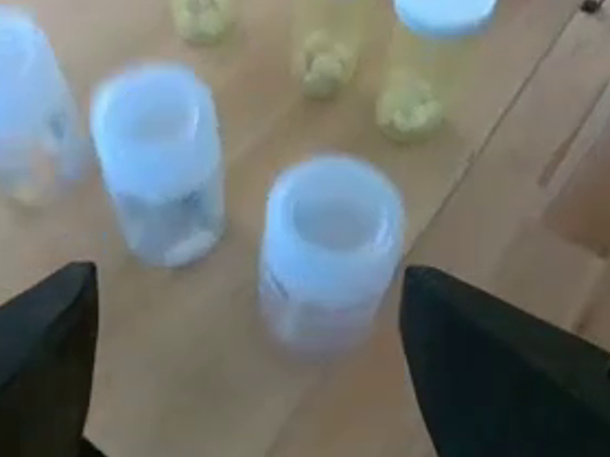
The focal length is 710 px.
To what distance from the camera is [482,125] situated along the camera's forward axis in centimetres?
25.2

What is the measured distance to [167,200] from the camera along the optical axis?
18.5cm

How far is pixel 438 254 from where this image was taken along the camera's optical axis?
1.285 ft

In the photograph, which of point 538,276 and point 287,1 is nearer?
point 287,1

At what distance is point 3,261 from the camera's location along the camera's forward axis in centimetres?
21.7

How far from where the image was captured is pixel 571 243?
0.399 m

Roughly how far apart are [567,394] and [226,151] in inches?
7.10

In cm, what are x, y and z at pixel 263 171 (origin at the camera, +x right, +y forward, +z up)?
(-1.5, 23.9, 1.9)

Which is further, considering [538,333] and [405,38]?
[405,38]

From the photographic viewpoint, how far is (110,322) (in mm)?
213

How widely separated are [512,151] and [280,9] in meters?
0.202

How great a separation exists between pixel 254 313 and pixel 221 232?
28 mm

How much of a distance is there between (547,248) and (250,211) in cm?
21.9

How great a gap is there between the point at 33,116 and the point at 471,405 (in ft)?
0.488

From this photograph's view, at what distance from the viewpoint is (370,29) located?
0.268m

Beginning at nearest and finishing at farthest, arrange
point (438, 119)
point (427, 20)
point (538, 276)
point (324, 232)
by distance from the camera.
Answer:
point (324, 232), point (427, 20), point (438, 119), point (538, 276)

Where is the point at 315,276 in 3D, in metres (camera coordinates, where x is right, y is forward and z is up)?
(0.002, 0.169, -0.011)

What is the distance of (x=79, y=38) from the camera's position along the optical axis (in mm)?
259

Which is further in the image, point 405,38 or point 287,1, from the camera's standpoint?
point 287,1

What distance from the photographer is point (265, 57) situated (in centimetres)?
26.0

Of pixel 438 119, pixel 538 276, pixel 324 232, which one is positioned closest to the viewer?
pixel 324 232

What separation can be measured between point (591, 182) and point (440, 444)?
13.79 inches

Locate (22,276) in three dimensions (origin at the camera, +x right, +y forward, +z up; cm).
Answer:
(-9.0, 21.6, -1.5)
